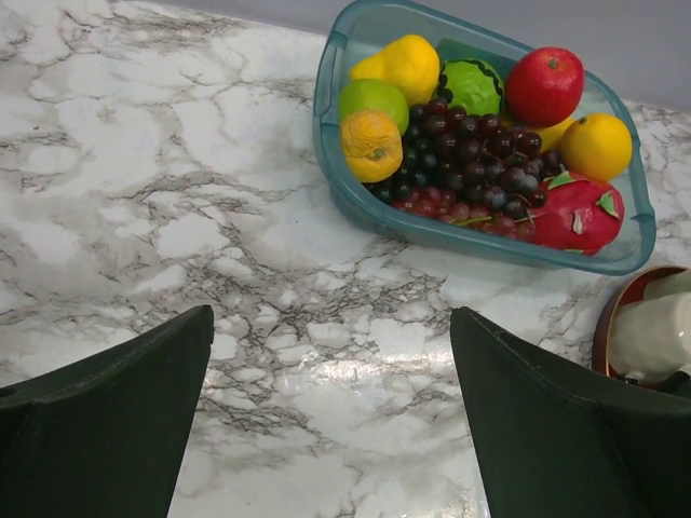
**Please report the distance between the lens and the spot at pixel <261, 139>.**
41.3 centimeters.

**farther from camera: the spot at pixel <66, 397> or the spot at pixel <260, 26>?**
The spot at pixel <260, 26>.

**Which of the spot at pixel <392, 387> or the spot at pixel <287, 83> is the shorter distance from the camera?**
The spot at pixel <392, 387>.

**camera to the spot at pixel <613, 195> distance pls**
40.9 centimeters.

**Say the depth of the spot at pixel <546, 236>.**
41.5 centimeters.

